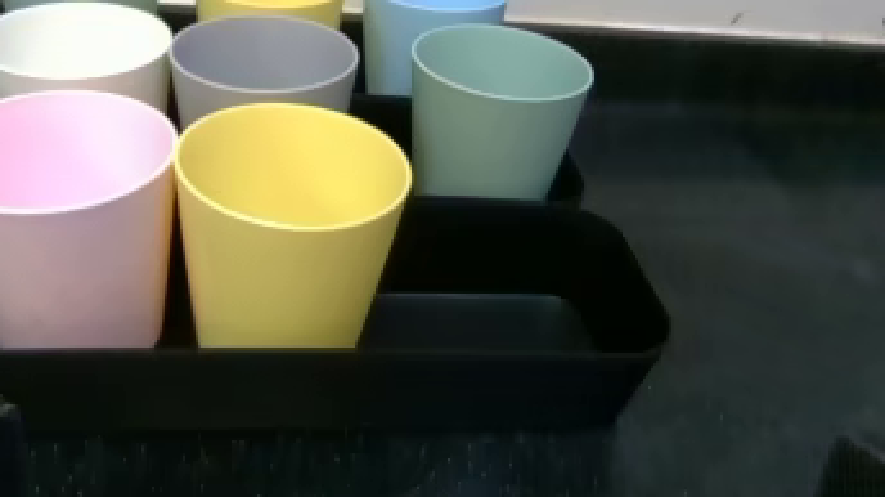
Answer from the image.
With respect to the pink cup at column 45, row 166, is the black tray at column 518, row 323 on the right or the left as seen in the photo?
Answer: Right
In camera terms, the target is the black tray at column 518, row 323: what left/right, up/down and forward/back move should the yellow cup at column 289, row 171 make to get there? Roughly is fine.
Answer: Right: 9 centimeters, down: 6 centimeters, forward: 4 centimeters
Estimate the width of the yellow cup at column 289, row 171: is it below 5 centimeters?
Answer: No
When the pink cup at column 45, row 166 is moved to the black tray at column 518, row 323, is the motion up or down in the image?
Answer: Down
